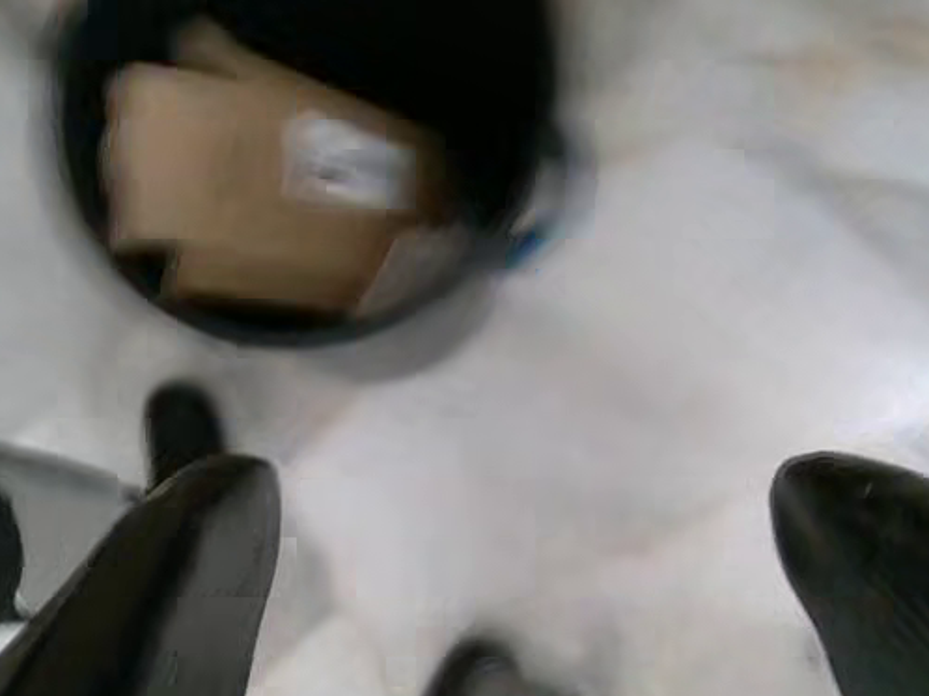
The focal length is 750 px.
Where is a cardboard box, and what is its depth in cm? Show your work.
Position in the image: (280, 185)
Edges: (264, 302), (282, 67)
Span in the image = √((282 - 264)² + (302 - 67)²) = 236 px
Actual span ≈ 16.2 cm
Depth = focal length · actual span / span in the image = 750 · 16.2 / 236 = 51.5 cm
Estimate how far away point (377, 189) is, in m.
0.568
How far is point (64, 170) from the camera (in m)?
0.438
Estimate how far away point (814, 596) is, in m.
0.091
